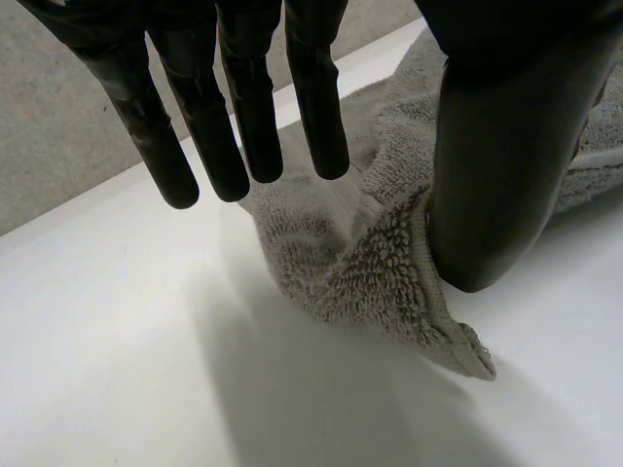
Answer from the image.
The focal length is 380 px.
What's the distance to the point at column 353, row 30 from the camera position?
75.2 centimeters.
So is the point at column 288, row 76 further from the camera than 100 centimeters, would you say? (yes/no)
No.
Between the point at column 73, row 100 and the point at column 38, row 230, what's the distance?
21.2 centimeters.
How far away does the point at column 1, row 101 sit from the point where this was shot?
56.1 centimeters.
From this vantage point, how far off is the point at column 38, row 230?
55.0 centimeters.
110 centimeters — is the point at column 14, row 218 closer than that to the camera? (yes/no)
Yes.
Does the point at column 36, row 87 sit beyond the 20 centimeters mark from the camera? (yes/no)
Yes.
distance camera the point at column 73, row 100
59.7 centimeters.
